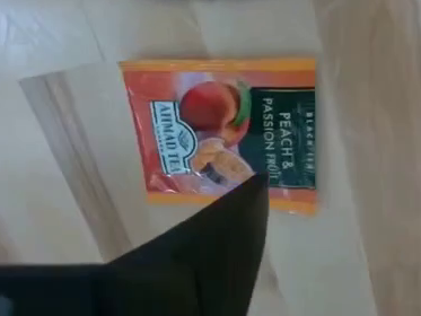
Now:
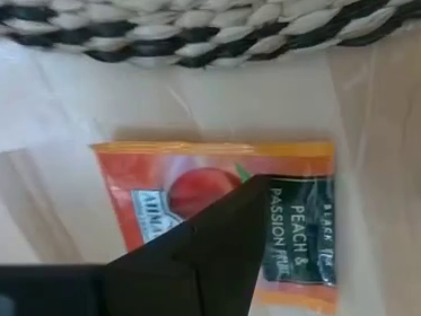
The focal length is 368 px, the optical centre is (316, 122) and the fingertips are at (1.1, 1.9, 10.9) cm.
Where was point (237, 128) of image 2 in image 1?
[238, 46]
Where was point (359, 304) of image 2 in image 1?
[335, 205]
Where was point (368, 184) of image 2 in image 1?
[342, 95]
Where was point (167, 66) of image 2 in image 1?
out of view
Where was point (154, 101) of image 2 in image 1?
[171, 25]
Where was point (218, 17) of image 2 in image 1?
out of view
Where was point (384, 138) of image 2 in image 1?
[354, 55]
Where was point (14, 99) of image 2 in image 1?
[56, 26]
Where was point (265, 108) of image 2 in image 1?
[261, 30]
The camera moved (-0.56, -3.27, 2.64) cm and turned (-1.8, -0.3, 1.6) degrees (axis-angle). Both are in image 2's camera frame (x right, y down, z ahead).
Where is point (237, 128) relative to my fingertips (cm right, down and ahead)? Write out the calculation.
Same point in image 1: (238, 46)
Lens distortion: small
Without the rotation = (238, 46) rotated by (1.8, 0.3, -1.6) degrees = (237, 36)
Disparity in y = 36 - 128 = -92 px
Pixels from centre = 36 - 122 = -86 px
Depth = (focal length * move down - pixels from centre * move ahead) / disparity = (368 * (-3.27) - (-86) * 2.64) / (-92) = (-1203.36 - (-227.04)) / (-92) = -976.32 / (-92) = 10.6 cm
Right of the camera = (x - centre x) * depth / focal length = (237 - 316) * 10.6 / 368 = -2.3 cm
Down from the camera = (y - centre y) * depth / focal length = (128 - 122) * 10.6 / 368 = 0.2 cm
Offset = (right, down, depth) - fingertips = (-2.3, 0.2, 10.6) - (1.1, 1.9, 10.9) = (-3.4, -1.7, -0.3) cm
Between the fingers? maybe
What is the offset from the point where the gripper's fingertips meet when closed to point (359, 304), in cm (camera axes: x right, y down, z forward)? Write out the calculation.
Same point in image 1: (335, 205)
Lens distortion: small
Without the rotation = (335, 205) rotated by (1.8, 0.3, -1.6) degrees = (339, 192)
Disparity in y = 192 - 304 = -112 px
Pixels from centre = 192 - 122 = 70 px
Depth = (focal length * move down - pixels from centre * move ahead) / disparity = (368 * (-3.27) - 70 * 2.64) / (-112) = (-1203.36 - 184.8) / (-112) = -1388.16 / (-112) = 12.4 cm
Right of the camera = (x - centre x) * depth / focal length = (359 - 316) * 12.4 / 368 = 1.4 cm
Down from the camera = (y - centre y) * depth / focal length = (304 - 122) * 12.4 / 368 = 6.1 cm
Offset = (right, down, depth) - fingertips = (1.4, 6.1, 12.4) - (1.1, 1.9, 10.9) = (0.3, 4.2, 1.5) cm
Between the fingers? no
